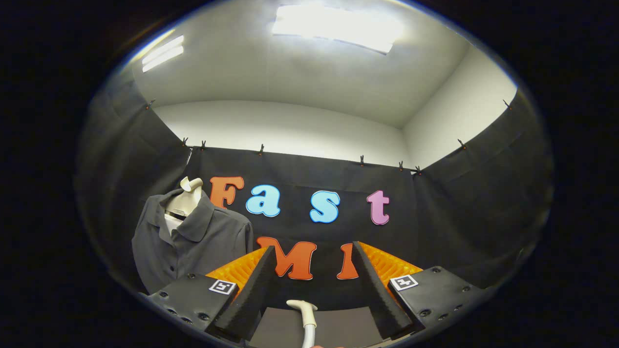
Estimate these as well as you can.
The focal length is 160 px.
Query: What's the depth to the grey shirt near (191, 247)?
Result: ~28.2 cm
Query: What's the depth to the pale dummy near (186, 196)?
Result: ~38.2 cm
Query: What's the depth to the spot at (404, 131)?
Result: ~232.7 cm
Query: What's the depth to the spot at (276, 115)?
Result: ~218.9 cm
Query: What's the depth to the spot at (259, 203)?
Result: ~104.9 cm
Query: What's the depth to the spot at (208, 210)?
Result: ~35.2 cm
